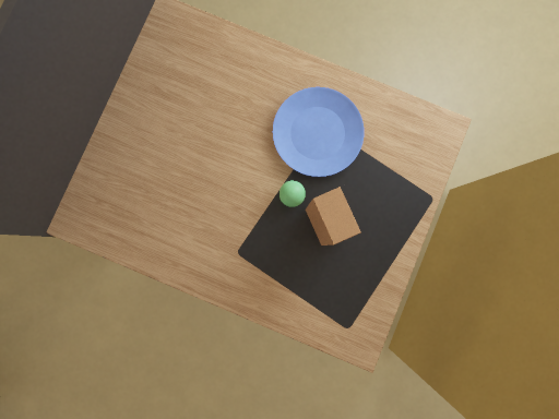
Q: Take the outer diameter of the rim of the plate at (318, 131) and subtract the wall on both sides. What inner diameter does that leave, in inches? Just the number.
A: 9.3
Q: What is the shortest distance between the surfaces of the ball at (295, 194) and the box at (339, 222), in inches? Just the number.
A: 0.7
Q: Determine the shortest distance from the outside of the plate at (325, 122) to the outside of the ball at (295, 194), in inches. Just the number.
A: 1.1
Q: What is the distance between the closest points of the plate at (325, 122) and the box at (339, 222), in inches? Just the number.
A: 2.4
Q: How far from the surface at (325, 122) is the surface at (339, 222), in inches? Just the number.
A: 14.8
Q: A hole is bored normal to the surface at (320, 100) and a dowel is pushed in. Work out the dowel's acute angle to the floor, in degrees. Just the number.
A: 71
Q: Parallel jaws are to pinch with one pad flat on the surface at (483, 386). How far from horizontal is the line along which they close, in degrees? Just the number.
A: 0
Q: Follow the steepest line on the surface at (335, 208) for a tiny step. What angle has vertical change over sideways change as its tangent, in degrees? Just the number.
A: 0
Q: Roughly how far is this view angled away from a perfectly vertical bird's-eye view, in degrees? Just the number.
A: 5
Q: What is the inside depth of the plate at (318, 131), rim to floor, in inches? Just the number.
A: 0.7
